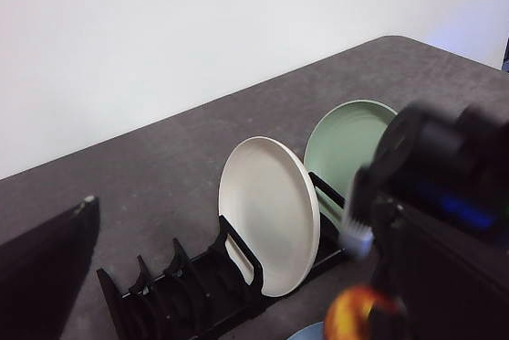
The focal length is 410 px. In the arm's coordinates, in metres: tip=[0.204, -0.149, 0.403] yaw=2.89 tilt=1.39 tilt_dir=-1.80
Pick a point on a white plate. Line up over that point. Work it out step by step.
White plate: at (269, 217)
Spot straight below the gripper: below the picture
Gap right in the picture: about 0.015 m
Gap up in the picture: about 0.311 m
Picture right, in the arm's axes = (cos(yaw), sin(yaw)) = (cos(2.89), sin(2.89)) = (-0.969, 0.249)
Picture up, in the arm's axes = (-sin(yaw), cos(yaw)) = (-0.249, -0.969)
Move = gap right * picture right + gap up * picture up = 0.015 * (-0.969, 0.249) + 0.311 * (-0.249, -0.969) = (-0.092, -0.298) m
Goal = tip + move = (0.204, -0.149) + (-0.092, -0.298) = (0.112, -0.447) m
Distance to move = sqrt((-0.092)^2 + (-0.298)^2) = 0.312 m
Lined up to begin with (within 0.02 m)? 0.312 >= 0.02, so no
